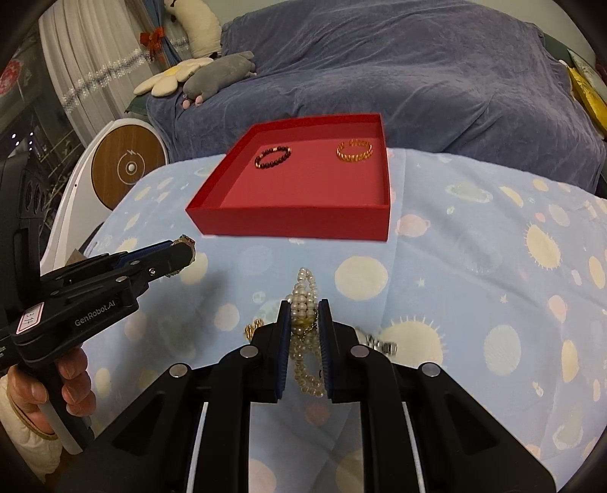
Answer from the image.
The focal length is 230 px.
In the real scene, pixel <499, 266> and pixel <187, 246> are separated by 290 mm, point to point.
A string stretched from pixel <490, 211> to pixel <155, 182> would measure 661 mm.
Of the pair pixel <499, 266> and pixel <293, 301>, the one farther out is pixel <499, 266>.
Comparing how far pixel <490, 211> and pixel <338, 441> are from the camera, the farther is pixel <490, 211>.
